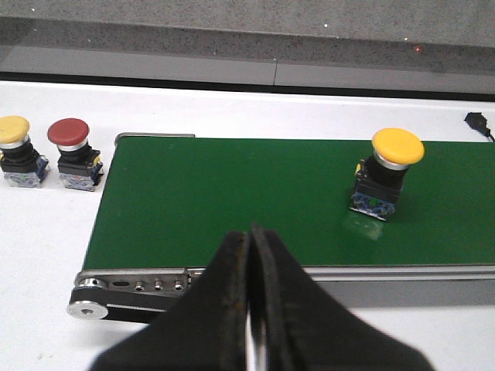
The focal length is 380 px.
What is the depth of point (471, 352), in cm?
32.5
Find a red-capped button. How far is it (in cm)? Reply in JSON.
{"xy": [67, 131], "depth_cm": 37.6}
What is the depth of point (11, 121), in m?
0.381
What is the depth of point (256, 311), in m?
0.101
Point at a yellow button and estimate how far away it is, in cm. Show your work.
Pixel: (396, 144)
Endpoints: (373, 146), (423, 146)
Apparent span = 423 - 373 = 50 px
True span: about 3.8 cm
Distance = focal length * true span / apparent span = 380 * 3.8 / 50 = 28.9 cm
